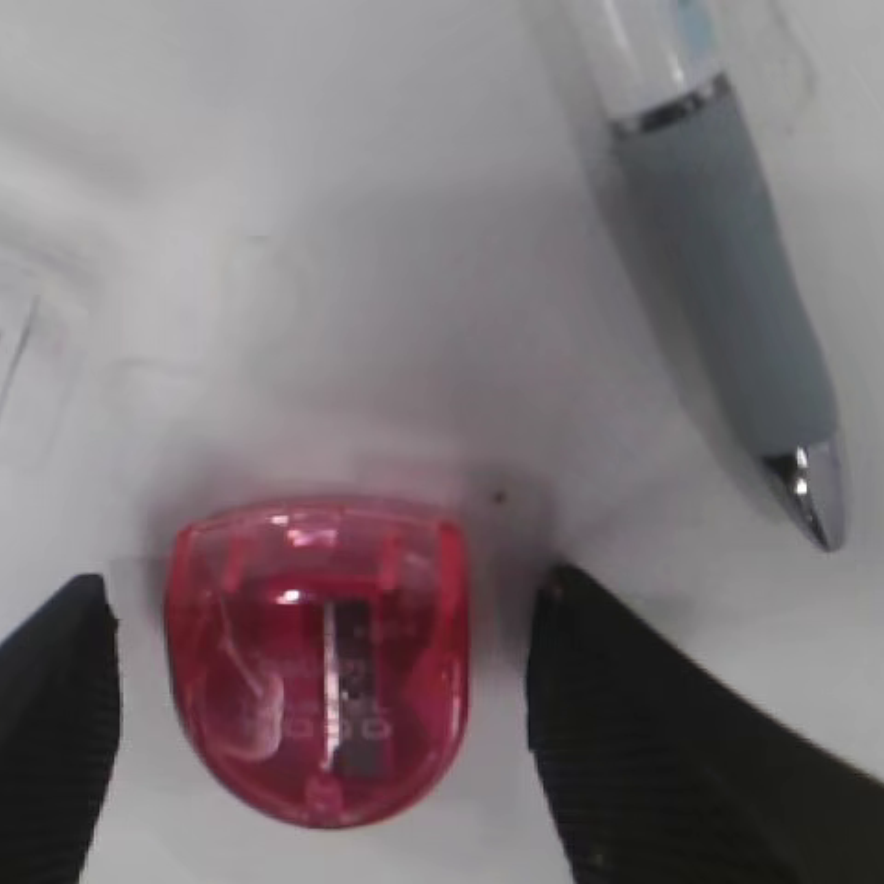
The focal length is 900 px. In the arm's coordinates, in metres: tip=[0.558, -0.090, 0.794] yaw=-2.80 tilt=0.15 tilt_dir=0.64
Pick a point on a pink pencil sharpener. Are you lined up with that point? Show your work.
Pink pencil sharpener: at (319, 660)
Going straight down, the gripper lands at: (319, 597)
Gap right in the image: about 0.001 m
Gap up in the image: about 0.001 m
Image right, in the arm's axes = (cos(yaw), sin(yaw)) = (cos(-2.80), sin(-2.80)) = (-0.942, -0.335)
Image up, in the arm's axes = (-sin(yaw), cos(yaw)) = (0.335, -0.942)
Move = gap right * image right + gap up * image up = 0.001 * (-0.942, -0.335) + 0.001 * (0.335, -0.942) = (-0.001, -0.001) m
Target = tip + move = (0.558, -0.090) + (-0.001, -0.001) = (0.557, -0.091) m
Distance to move = sqrt((-0.001)^2 + (-0.001)^2) = 0.001 m
Lined up (within 0.02 m)? 0.001 < 0.02, so yes
